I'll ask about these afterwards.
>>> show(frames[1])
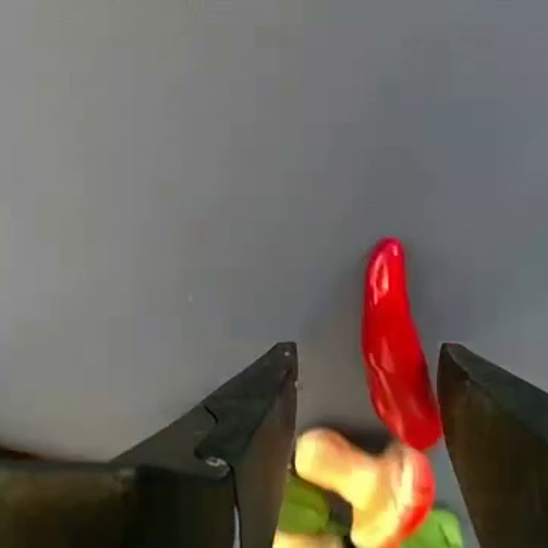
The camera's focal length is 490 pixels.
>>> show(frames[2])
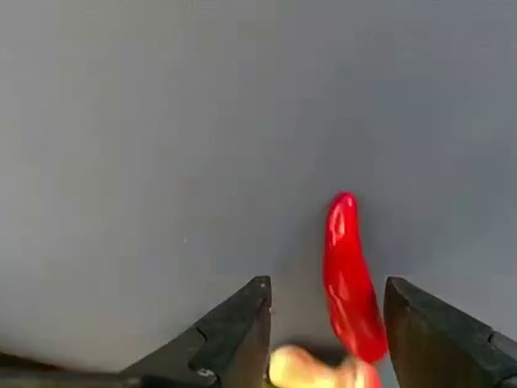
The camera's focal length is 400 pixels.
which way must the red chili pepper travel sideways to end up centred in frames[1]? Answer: left
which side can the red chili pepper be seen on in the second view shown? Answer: right
